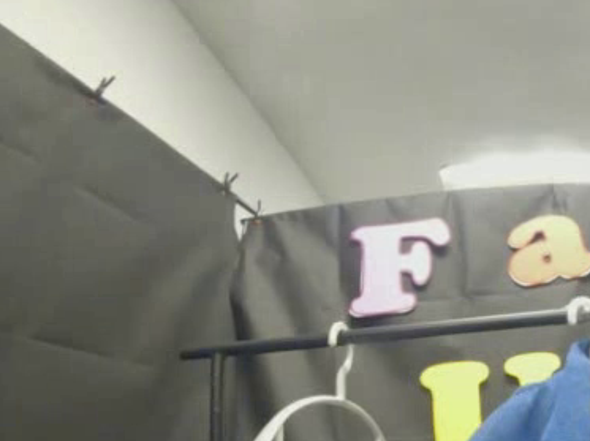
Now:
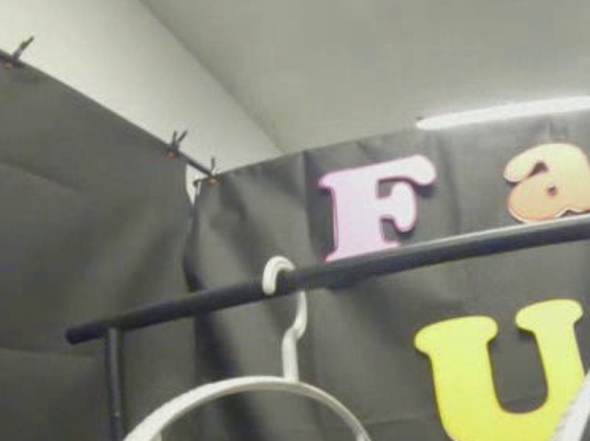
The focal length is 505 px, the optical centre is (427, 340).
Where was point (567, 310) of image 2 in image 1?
[547, 361]
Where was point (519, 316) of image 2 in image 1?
[507, 364]
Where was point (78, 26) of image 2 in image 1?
[146, 57]
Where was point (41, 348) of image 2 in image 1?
[112, 354]
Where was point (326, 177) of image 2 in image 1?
[357, 231]
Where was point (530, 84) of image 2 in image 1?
[549, 143]
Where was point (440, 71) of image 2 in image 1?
[467, 127]
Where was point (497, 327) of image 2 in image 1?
[488, 372]
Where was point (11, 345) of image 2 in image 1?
[90, 351]
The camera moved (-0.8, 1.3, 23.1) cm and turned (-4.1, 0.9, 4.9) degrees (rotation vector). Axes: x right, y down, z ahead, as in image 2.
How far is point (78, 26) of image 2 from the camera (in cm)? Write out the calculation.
In image 1: (146, 57)
Lens distortion: too large to triangulate
Depth by eye ≈ 102.2 cm
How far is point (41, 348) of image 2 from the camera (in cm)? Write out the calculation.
In image 1: (112, 354)
Lens distortion: too large to triangulate
Depth by eye ≈ 70.9 cm
